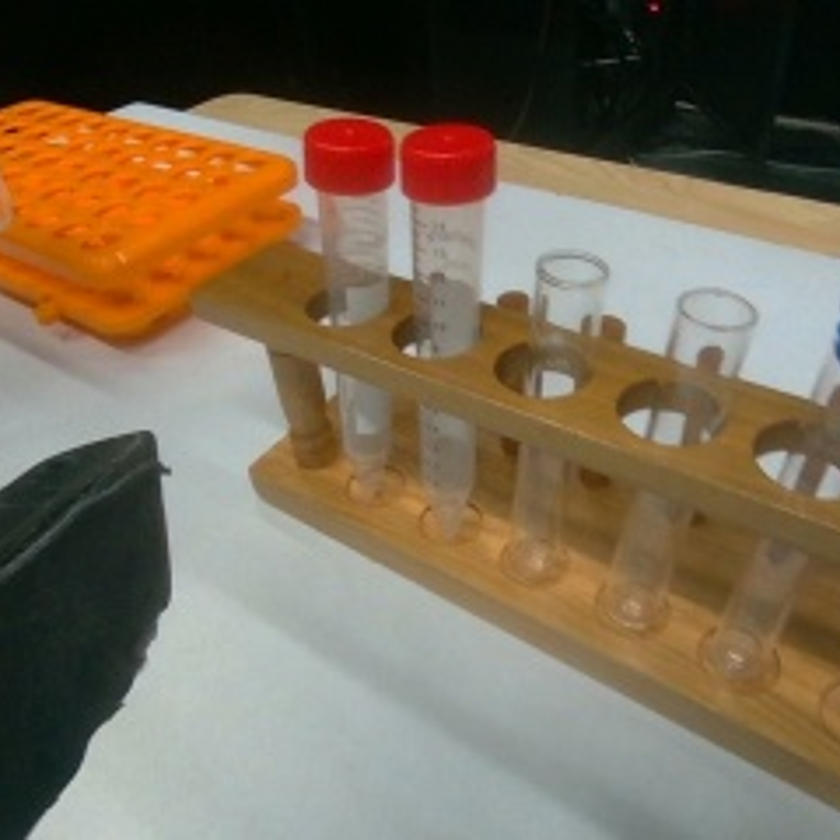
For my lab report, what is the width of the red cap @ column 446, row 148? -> Roughly 1.9cm.
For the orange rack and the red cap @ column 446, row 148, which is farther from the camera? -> The orange rack, it's more distant.
